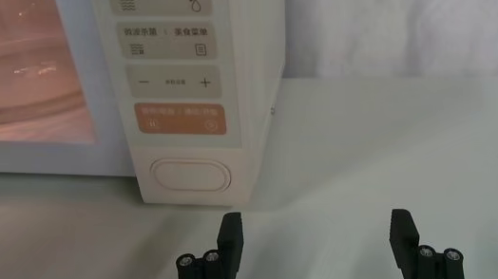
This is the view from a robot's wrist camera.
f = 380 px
- Along its longest axis, how long is the oval button at (191, 177)?
- Around 56 millimeters, longest side.
- What's the camera's distance to the oval button at (191, 177)?
- I'd estimate 265 millimeters.
